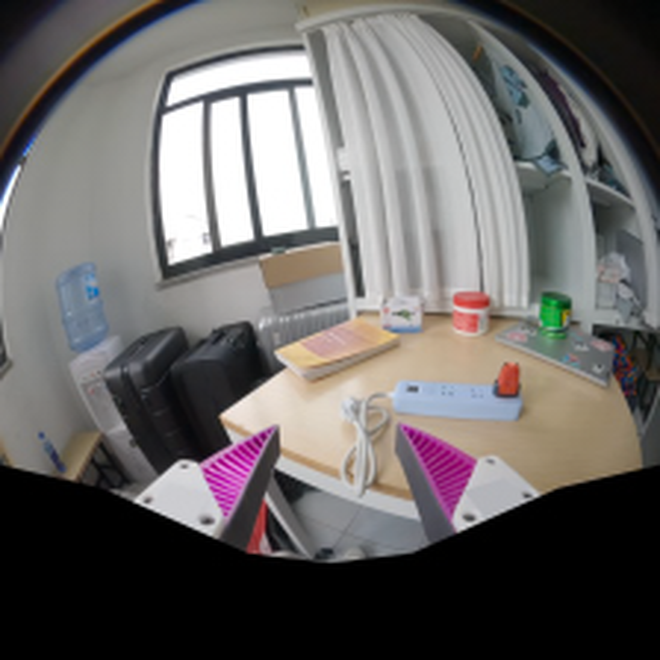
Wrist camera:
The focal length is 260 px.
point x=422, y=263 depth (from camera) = 0.622 m
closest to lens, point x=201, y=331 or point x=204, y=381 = point x=204, y=381
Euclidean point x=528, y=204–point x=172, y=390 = 1.790 m
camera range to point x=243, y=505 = 0.075 m
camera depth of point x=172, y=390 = 0.790 m
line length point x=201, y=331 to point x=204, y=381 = 0.469 m
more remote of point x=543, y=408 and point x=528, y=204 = point x=528, y=204
